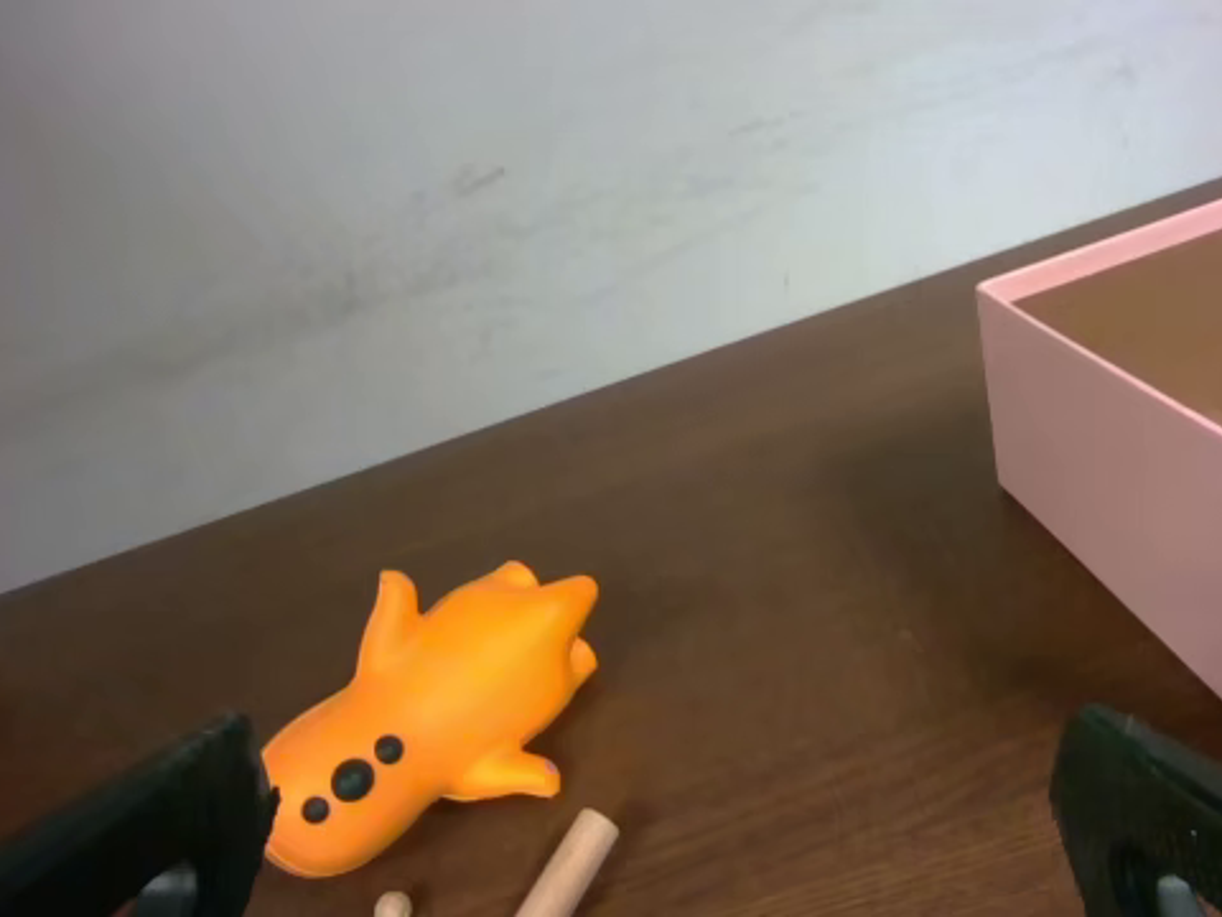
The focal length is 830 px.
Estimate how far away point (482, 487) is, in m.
0.554
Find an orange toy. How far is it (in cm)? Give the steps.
Location: (472, 671)
Opposite edges: (287, 726), (559, 712)
Size in the image = √((559 - 287)² + (726 - 712)²) = 272 px
True size ≈ 10.0 cm
Distance from the camera = focal length × true size / size in the image = 830 × 10.0 / 272 = 30.5 cm
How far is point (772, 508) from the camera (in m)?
0.436
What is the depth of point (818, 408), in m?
0.508
